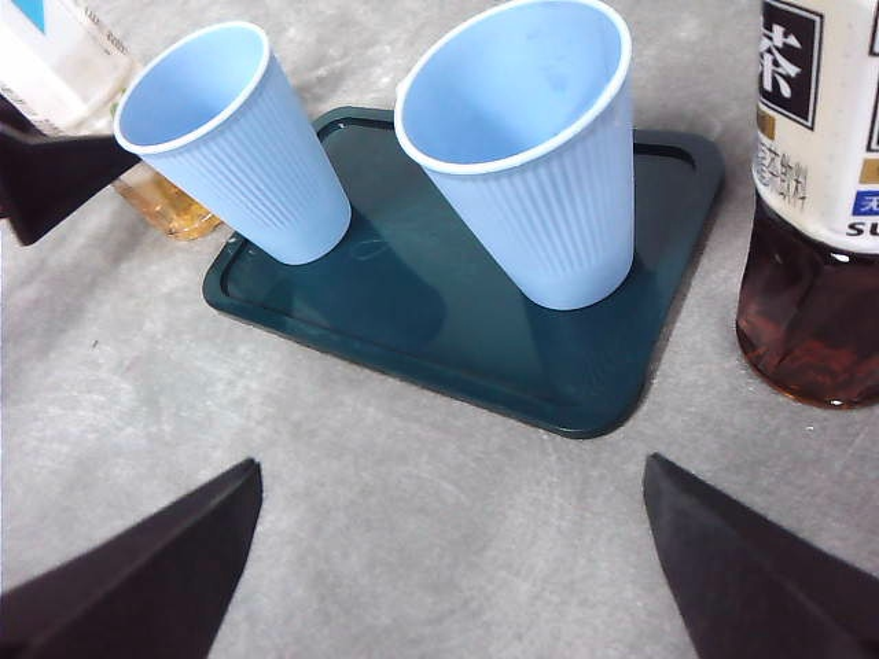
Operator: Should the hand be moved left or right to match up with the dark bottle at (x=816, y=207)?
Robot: Right.
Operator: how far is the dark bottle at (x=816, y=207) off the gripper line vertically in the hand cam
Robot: 46 millimetres up.
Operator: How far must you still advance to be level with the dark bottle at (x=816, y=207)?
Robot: Around 40 millimetres.
